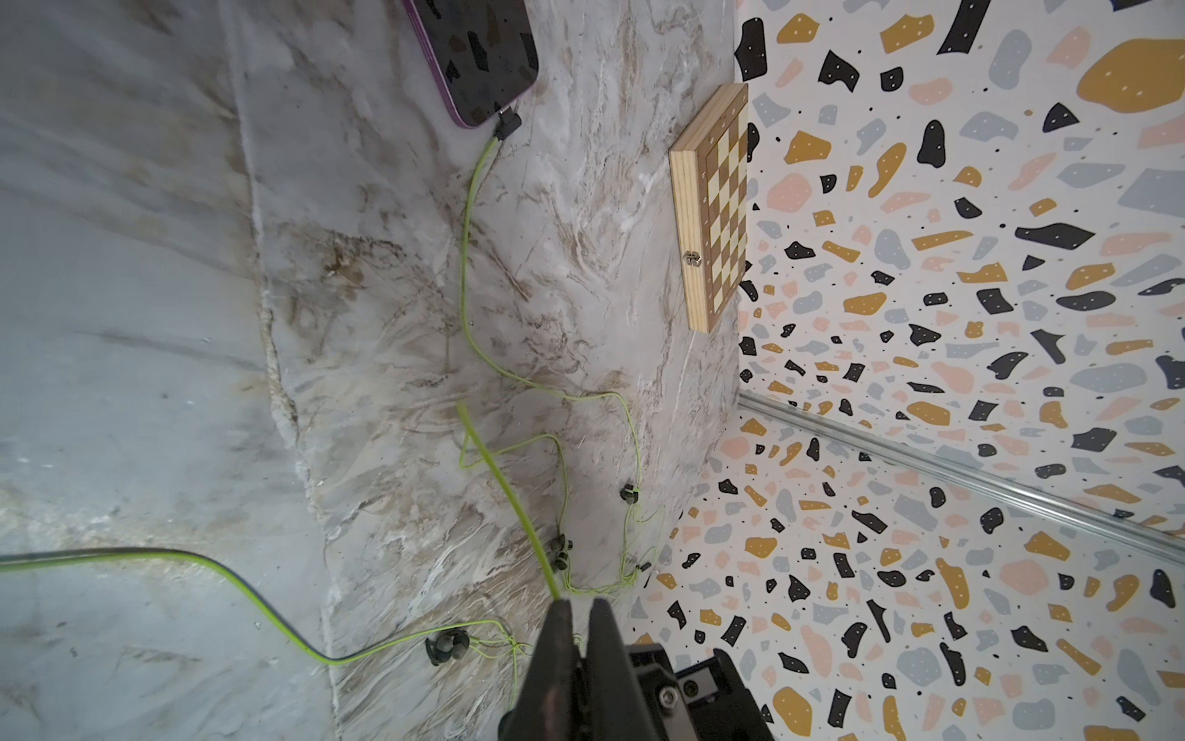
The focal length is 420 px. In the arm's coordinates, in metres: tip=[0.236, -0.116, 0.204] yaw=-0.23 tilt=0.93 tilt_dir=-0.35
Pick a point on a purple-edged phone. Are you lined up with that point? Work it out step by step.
Purple-edged phone: at (475, 37)
Going straight down, the gripper lands at: (255, 363)
Error right in the picture ≈ 0.143 m
Error up in the picture ≈ 0.122 m
Picture right, in the arm's axes = (cos(yaw), sin(yaw)) = (cos(-0.23), sin(-0.23)) = (0.974, -0.228)
Picture up, in the arm's axes = (-sin(yaw), cos(yaw)) = (0.228, 0.974)
Move = error right × picture right + error up × picture up = 0.143 × (0.974, -0.228) + 0.122 × (0.228, 0.974) = (0.167, 0.086) m
Goal = tip + move = (0.236, -0.116) + (0.167, 0.086) = (0.403, -0.030) m
Length of the move = √(0.167² + 0.086²) = 0.188 m
Lined up (within 0.02 m)? 0.188 ≥ 0.02, so no
